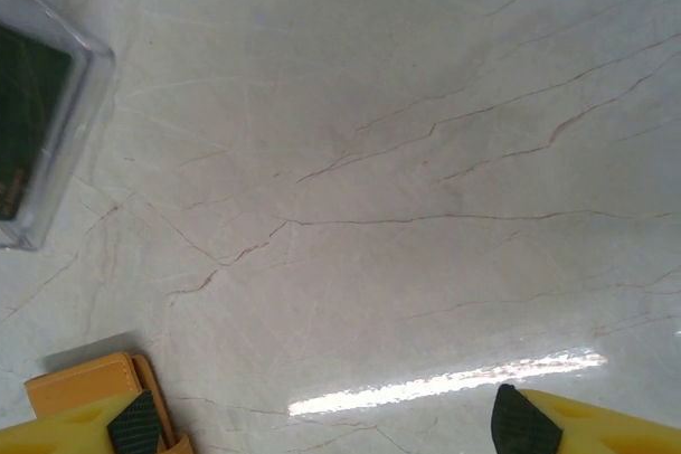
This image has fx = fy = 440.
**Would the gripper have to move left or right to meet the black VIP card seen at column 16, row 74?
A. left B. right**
A

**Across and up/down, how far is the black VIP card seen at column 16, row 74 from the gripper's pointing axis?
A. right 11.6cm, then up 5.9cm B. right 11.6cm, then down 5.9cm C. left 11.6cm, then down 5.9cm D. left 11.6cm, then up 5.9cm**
D

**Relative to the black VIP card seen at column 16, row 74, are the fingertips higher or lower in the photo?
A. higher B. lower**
B

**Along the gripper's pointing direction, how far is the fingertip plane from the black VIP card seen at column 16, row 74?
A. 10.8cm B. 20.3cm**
A

